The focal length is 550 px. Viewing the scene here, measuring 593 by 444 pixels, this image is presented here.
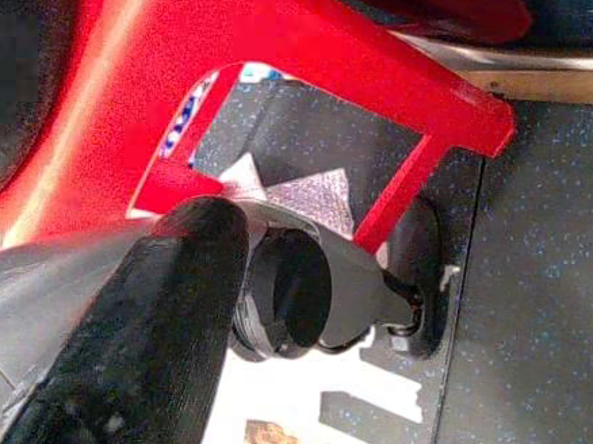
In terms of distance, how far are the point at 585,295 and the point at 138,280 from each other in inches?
22.76

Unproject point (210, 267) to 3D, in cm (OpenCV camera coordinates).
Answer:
(-1.2, 0.6, 7.9)

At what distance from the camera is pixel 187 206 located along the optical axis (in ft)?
0.302

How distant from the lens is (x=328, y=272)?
35.6 cm

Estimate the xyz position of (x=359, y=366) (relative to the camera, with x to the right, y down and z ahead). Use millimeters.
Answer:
(86, 191, 708)

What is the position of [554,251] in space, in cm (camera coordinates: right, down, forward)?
(28.6, 3.2, 55.9)

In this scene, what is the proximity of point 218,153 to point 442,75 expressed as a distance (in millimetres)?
460

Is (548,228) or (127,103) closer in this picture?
(127,103)

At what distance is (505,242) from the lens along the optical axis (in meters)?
0.591

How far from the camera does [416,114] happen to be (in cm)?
45.9

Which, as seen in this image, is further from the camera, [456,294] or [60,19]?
[456,294]

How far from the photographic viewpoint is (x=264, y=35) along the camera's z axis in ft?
1.068

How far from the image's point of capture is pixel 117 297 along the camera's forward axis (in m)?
0.068

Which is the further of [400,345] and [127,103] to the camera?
[400,345]

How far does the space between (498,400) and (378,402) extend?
0.527 feet

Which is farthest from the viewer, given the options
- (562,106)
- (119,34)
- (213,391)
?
(562,106)

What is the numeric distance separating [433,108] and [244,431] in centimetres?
59.5

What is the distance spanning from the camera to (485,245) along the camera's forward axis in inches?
23.77

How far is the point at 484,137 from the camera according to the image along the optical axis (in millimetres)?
549

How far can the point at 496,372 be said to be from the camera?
59.9 centimetres

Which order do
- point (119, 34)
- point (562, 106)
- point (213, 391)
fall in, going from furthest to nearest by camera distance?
1. point (562, 106)
2. point (119, 34)
3. point (213, 391)

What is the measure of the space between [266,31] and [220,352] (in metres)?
0.279

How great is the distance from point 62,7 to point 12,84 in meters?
0.057
